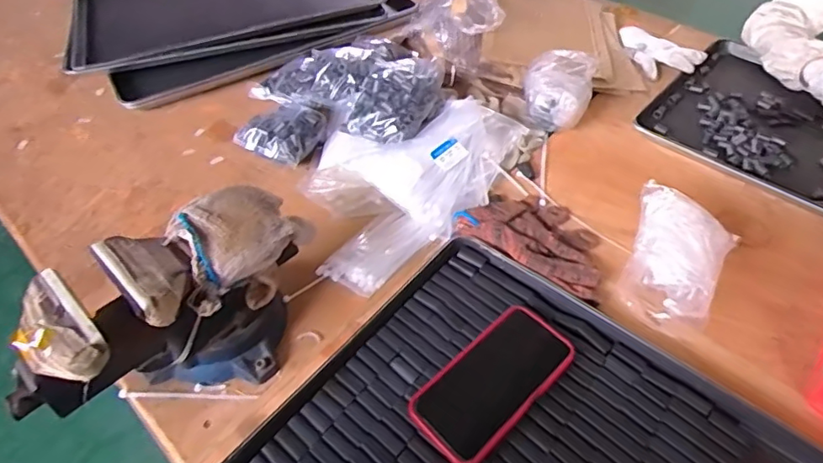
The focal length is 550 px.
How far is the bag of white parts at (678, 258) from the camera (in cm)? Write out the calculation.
Edges: (695, 201), (646, 323)
Actual size: about 15.3 cm
Apparent size = sqrt((695 - 646)^2 + (323 - 201)^2) = 131 px
Distance = focal length * actual size / apparent size = 550 * 15.3 / 131 = 64.2 cm
